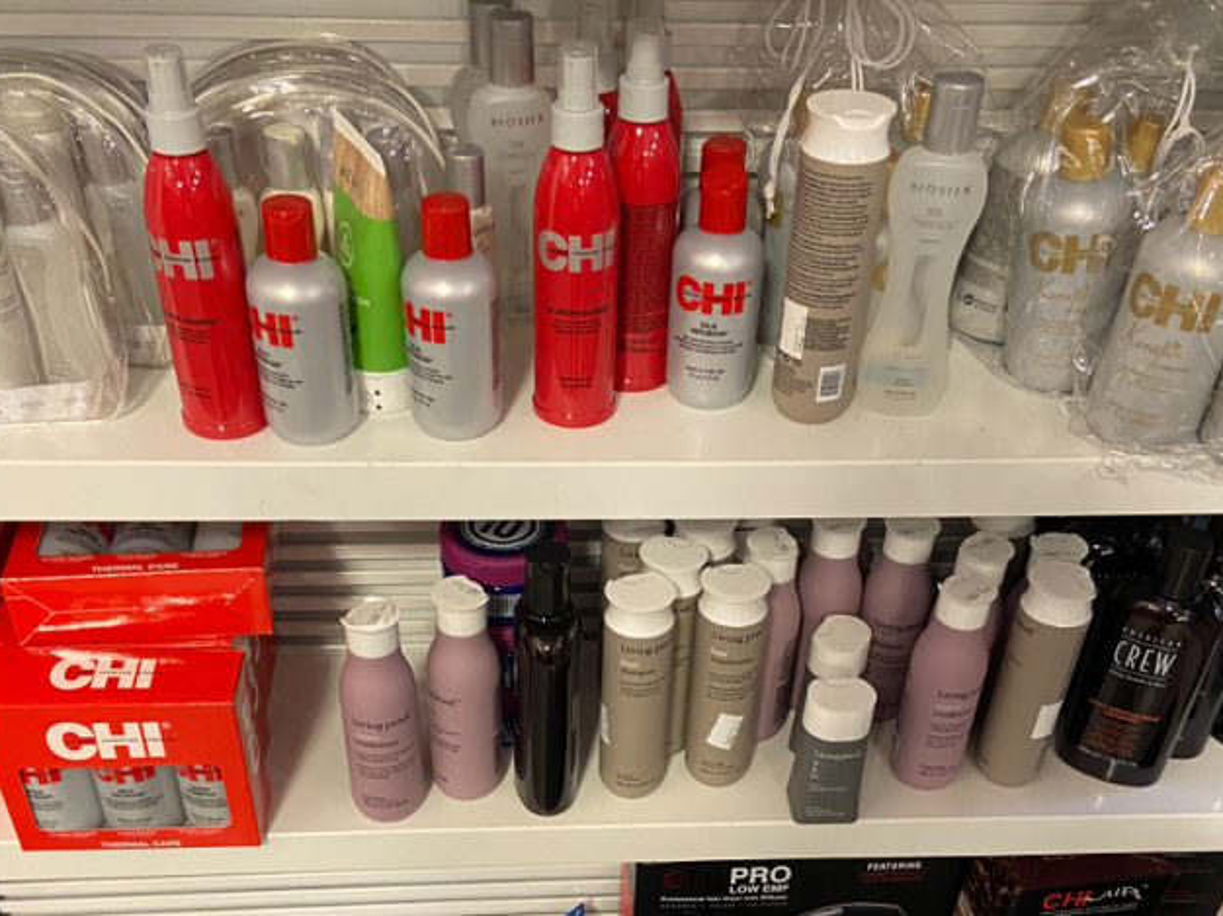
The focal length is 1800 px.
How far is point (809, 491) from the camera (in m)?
1.166
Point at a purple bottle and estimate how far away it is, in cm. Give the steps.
Pixel: (379, 715)
Edge pixels: (368, 596), (389, 823)
Span in pixels = sqrt((389 - 368)^2 + (823 - 596)^2) = 228 px
Physical span: about 16.1 cm
Distance from the camera = focal length * physical span / span in pixels = 1800 * 16.1 / 228 = 127.1 cm
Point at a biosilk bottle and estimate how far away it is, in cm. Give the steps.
Pixel: (925, 252)
Edge pixels: (893, 413), (960, 73)
Span in pixels = sqrt((960 - 893)^2 + (413 - 73)^2) = 347 px
Physical span: about 22.4 cm
Distance from the camera = focal length * physical span / span in pixels = 1800 * 22.4 / 347 = 116.2 cm
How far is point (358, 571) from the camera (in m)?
1.475
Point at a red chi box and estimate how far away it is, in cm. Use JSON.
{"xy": [124, 747], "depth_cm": 122.5}
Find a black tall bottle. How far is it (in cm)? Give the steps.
Pixel: (548, 684)
Edge pixels: (548, 541), (548, 815)
Span in pixels = 815 - 541 = 274 px
Physical span: about 19.2 cm
Distance from the camera = focal length * physical span / span in pixels = 1800 * 19.2 / 274 = 126.1 cm
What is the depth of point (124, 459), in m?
1.128
